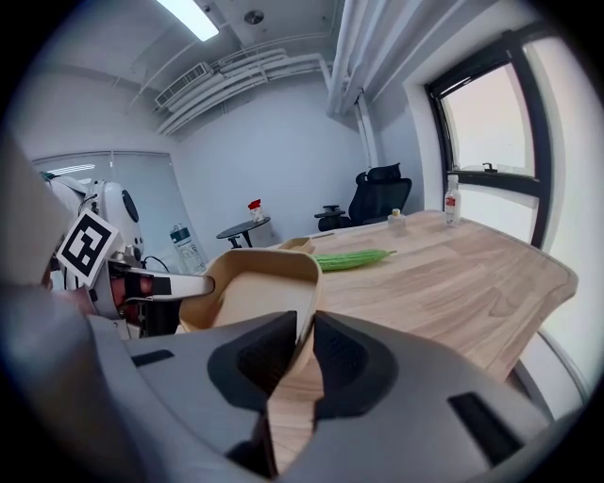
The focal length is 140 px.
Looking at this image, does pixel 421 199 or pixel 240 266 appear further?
pixel 421 199

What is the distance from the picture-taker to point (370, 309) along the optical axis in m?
0.245

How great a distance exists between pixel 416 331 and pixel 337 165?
212.4 centimetres

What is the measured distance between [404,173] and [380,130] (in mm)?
680

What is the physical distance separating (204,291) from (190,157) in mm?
2942

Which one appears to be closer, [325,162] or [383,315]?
[383,315]

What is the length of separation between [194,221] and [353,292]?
2857 mm

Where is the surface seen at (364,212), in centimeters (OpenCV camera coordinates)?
(57.0, -27.2, 127.1)

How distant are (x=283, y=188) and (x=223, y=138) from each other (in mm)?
1309

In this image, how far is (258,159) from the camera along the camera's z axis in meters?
1.901

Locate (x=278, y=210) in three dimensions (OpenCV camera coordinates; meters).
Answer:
(-0.389, -0.474, 2.147)

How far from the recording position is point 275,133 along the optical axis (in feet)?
5.798

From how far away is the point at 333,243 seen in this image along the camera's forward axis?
578 mm

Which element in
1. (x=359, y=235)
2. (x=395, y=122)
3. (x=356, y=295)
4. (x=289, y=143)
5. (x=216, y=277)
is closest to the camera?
(x=216, y=277)

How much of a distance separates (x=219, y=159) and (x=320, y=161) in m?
1.586

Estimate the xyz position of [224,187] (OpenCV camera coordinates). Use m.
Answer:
(-1.281, -0.872, 2.032)

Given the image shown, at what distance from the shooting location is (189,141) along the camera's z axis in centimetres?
177.0

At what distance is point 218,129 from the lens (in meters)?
1.735

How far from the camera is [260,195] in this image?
6.809 ft

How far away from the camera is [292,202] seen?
6.867 feet

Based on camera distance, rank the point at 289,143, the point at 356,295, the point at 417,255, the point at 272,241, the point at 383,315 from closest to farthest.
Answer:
the point at 383,315 → the point at 356,295 → the point at 417,255 → the point at 289,143 → the point at 272,241

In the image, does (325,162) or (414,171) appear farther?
(325,162)

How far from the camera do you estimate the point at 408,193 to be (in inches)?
34.93
